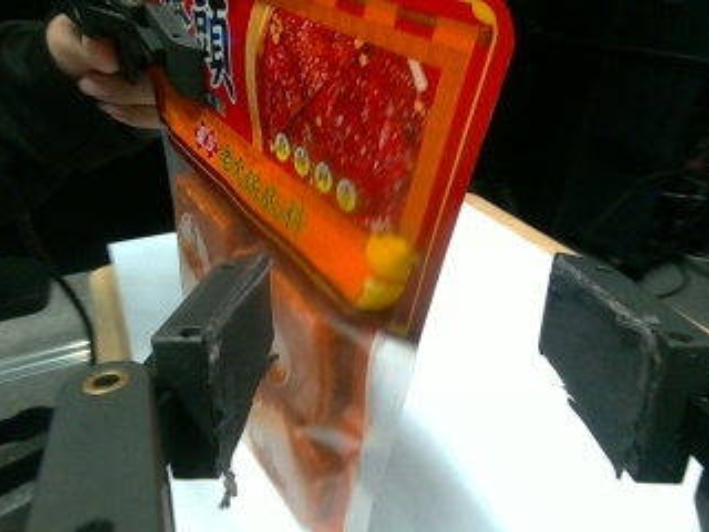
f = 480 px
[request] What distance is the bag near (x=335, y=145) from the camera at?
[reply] 0.127 m
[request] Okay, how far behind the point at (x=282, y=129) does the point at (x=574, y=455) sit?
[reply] 0.219 m
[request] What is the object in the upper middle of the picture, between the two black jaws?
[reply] A food packet
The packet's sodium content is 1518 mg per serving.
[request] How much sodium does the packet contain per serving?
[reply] 1518 mg
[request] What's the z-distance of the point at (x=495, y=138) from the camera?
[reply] 1.712 m
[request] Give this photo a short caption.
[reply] Gripper jaws near a packet above a white surface
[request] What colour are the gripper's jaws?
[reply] Black
